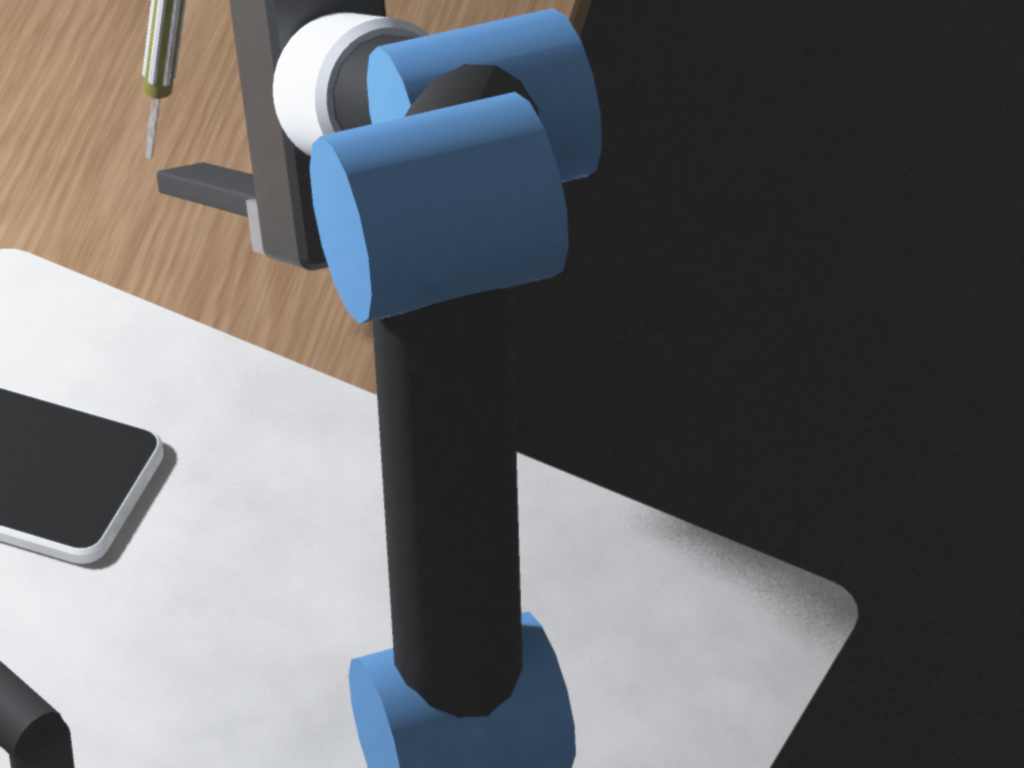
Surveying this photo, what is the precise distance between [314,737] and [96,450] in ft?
0.54

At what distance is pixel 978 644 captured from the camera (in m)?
2.05

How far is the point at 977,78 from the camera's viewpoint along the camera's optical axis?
96.68 inches

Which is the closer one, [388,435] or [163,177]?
[388,435]

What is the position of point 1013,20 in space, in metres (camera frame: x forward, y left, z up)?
(2.508, -0.403, 0.292)

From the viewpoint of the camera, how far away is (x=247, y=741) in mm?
1150

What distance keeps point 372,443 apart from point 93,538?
12.2cm

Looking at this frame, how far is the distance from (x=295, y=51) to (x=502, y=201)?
0.697 feet

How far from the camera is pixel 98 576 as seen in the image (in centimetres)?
120.3

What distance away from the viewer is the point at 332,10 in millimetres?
1086

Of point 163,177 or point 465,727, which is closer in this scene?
point 465,727

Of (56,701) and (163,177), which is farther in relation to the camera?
(163,177)

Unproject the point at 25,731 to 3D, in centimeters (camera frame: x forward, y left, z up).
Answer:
(90.3, 14.1, -10.0)

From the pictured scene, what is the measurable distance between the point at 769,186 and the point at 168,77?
3.829 ft

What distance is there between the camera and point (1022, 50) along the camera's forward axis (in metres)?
2.48

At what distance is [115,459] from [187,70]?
0.25 m

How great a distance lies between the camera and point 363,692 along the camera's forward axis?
101.7 cm

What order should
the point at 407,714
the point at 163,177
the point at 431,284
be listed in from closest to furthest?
1. the point at 431,284
2. the point at 407,714
3. the point at 163,177

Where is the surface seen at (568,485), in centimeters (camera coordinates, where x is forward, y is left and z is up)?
(124.3, -2.3, -4.0)

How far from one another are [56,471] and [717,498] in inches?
37.88

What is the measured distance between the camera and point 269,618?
1.19m

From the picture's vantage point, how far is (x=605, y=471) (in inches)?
84.67

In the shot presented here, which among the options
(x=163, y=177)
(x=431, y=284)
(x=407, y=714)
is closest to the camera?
(x=431, y=284)
